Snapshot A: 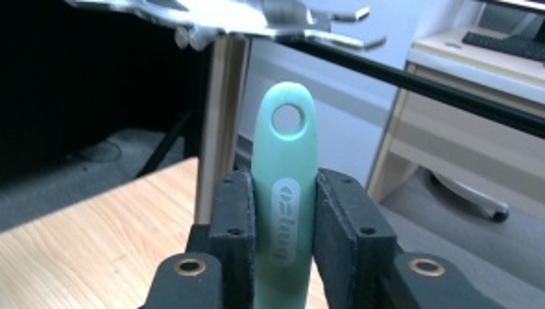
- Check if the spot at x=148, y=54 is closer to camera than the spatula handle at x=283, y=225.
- no
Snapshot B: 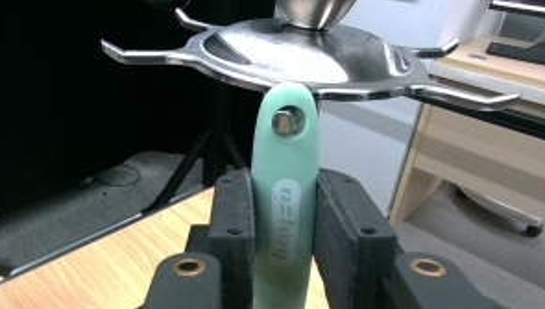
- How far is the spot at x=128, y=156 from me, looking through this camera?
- approx. 1.85 m
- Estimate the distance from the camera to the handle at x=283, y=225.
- approx. 0.10 m
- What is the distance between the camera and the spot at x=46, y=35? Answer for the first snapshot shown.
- approx. 1.43 m
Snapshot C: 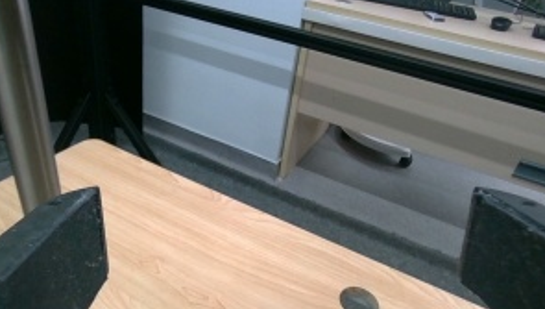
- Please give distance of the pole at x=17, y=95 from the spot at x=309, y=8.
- approx. 1.32 m
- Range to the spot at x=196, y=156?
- approx. 1.84 m
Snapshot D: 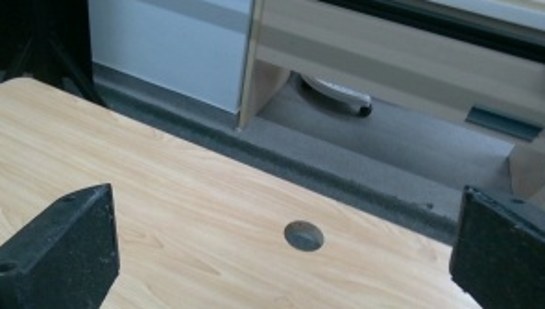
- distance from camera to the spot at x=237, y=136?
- approx. 1.71 m
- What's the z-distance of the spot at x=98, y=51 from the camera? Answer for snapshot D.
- approx. 1.80 m
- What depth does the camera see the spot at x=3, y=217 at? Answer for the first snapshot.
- approx. 1.45 m
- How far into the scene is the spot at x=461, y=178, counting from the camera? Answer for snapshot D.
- approx. 1.74 m
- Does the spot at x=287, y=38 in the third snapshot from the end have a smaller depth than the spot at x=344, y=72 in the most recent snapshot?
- yes
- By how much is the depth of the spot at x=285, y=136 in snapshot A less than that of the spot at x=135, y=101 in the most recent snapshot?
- 1.69 m
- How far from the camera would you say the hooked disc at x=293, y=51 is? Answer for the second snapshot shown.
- approx. 0.12 m
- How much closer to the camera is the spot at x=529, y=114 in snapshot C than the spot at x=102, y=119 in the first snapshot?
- 0.52 m
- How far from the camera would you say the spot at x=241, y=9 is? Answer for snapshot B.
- approx. 1.61 m
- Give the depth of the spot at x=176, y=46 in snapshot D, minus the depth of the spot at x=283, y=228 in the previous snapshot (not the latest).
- 1.04 m
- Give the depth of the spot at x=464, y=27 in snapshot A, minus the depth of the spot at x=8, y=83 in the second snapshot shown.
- 0.44 m
